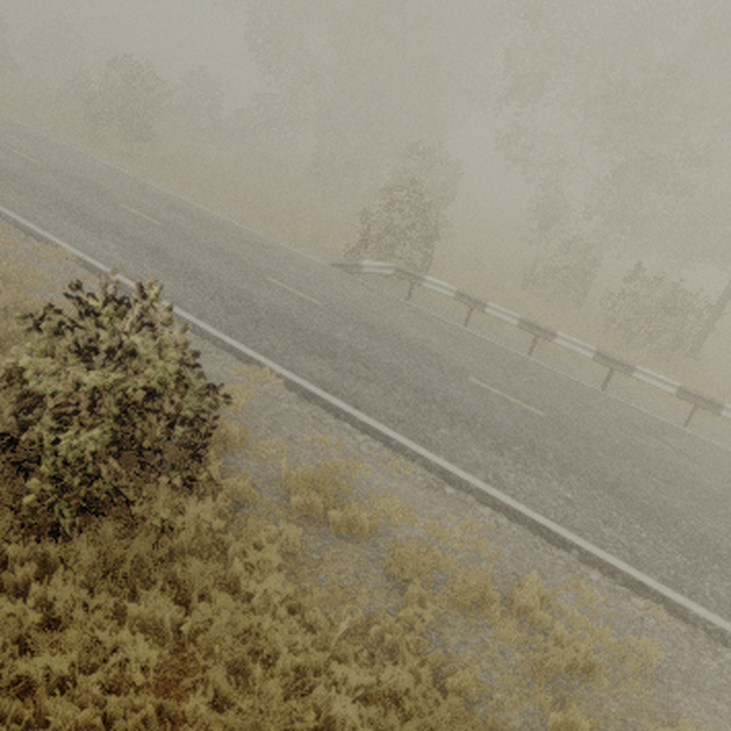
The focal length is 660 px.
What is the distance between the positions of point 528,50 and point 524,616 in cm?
2558

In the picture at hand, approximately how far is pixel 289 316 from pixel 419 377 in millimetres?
3280

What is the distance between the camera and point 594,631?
7.57 metres

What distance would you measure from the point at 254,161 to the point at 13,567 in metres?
31.8

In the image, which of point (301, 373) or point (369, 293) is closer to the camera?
point (301, 373)

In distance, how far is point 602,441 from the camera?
1263 centimetres

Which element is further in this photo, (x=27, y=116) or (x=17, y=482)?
(x=27, y=116)

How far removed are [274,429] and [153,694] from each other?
543cm

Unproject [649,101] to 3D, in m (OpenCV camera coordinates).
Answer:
(9.71, -8.78, 25.14)

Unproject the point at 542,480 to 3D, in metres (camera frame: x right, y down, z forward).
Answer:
(2.82, 1.88, 10.53)

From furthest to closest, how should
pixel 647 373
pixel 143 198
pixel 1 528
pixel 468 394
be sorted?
pixel 143 198 → pixel 647 373 → pixel 468 394 → pixel 1 528

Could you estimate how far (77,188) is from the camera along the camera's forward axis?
783 inches

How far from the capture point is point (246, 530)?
7.40 metres

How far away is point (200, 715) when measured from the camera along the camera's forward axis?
16.5 ft

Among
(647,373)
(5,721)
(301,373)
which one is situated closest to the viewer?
(5,721)

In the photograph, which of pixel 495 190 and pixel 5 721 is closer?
pixel 5 721

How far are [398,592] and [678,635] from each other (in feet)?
12.1

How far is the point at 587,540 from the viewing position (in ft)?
30.4

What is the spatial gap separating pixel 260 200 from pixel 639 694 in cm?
2231

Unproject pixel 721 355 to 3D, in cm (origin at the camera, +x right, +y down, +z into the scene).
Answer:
(1159, -17, 2252)

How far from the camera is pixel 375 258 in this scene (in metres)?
22.6

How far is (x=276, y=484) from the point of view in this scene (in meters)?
8.71

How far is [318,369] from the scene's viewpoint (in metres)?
12.3
